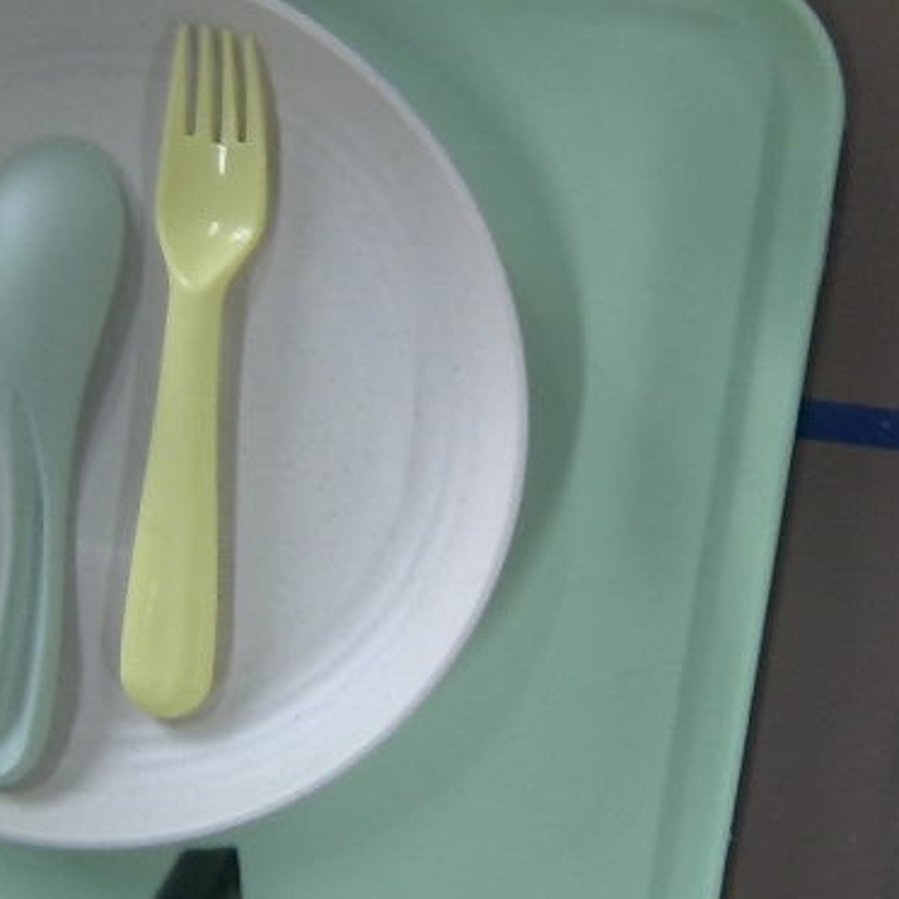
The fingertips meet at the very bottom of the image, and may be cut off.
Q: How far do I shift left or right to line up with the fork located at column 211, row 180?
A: Roughly 0.073 m left for the fork.
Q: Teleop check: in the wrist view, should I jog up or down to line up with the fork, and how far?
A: Just 0.110 m up.
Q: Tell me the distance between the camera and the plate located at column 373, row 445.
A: Its depth is about 0.252 m.
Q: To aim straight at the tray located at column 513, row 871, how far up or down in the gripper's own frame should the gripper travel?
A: Nudge it 0.049 m down.
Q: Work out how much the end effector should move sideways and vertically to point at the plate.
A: Go 0.040 m left and 0.052 m up.
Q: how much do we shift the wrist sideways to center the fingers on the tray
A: Estimate: 0.008 m left.
